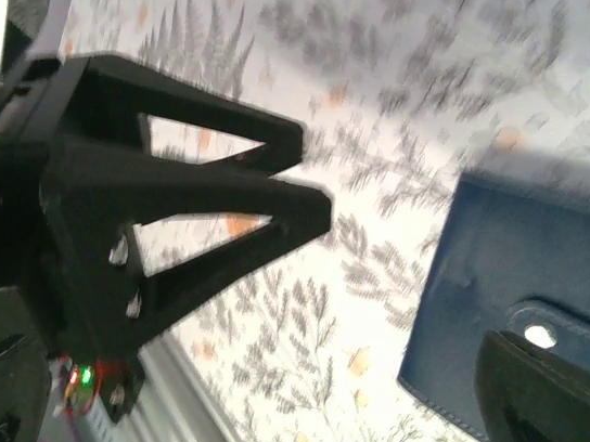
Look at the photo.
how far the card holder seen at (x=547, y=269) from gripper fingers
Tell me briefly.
The distance separating the card holder seen at (x=547, y=269) from the fingertips is 14.6cm.
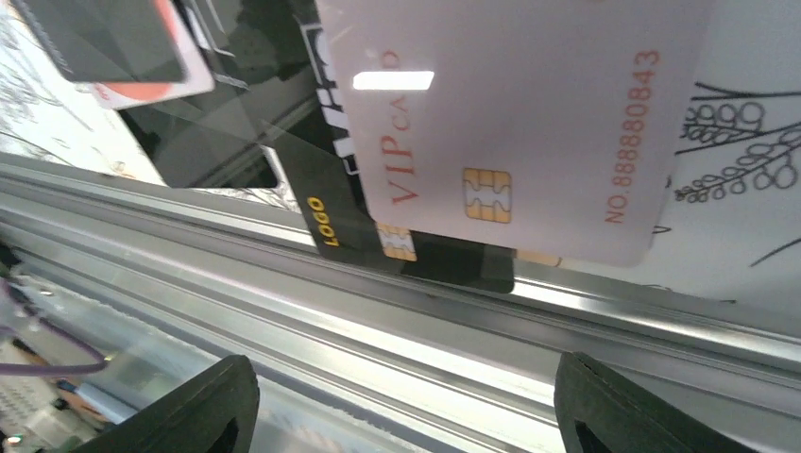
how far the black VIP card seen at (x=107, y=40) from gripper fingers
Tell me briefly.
The distance separating the black VIP card seen at (x=107, y=40) from the fingertips is 10.9cm.
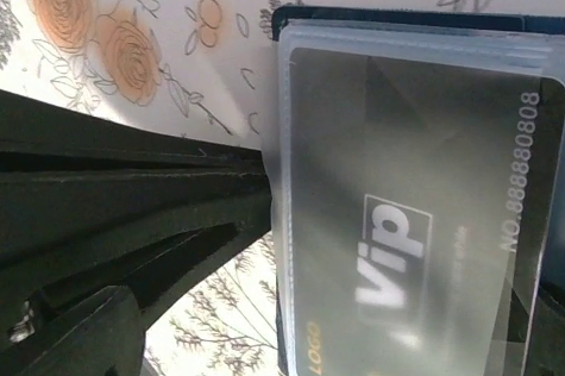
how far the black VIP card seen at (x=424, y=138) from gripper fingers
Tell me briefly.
The distance separating the black VIP card seen at (x=424, y=138) from the fingertips is 3.6cm.
